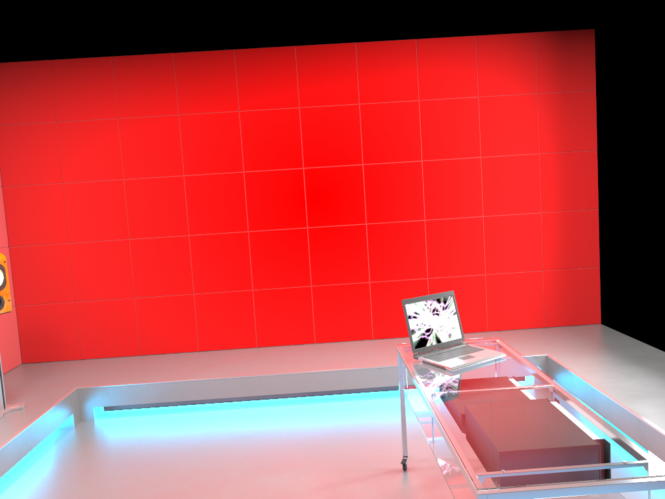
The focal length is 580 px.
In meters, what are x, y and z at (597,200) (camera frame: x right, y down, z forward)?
(2.26, -0.42, 4.92)

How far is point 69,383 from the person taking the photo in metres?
4.26

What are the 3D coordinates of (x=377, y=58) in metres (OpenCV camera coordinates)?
(0.37, -1.58, 4.76)

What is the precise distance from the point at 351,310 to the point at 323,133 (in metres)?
1.51

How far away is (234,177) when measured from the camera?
189 inches

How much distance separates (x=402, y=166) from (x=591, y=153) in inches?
63.6

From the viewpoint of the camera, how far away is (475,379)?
95.6 inches

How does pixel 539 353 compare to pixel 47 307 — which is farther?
pixel 47 307

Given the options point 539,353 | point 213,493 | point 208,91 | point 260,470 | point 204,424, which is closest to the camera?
point 213,493

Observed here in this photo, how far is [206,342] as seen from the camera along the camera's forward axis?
4.93m

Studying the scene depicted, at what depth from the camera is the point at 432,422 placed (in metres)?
2.32

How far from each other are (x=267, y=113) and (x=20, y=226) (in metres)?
2.27

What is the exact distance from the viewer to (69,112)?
4727 mm

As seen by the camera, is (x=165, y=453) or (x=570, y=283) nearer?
(x=165, y=453)

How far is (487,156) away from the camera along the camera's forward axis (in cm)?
486

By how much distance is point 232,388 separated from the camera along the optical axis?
164 inches

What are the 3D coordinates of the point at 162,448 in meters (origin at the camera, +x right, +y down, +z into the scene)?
(-1.06, 1.24, 3.59)

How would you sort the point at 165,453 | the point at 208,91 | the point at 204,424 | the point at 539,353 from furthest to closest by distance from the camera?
the point at 208,91 → the point at 539,353 → the point at 204,424 → the point at 165,453

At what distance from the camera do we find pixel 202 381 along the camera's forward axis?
414cm

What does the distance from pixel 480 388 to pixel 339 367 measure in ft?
6.57

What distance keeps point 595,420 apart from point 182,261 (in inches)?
144

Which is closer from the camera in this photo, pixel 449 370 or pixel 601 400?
pixel 449 370

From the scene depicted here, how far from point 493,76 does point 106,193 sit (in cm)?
337
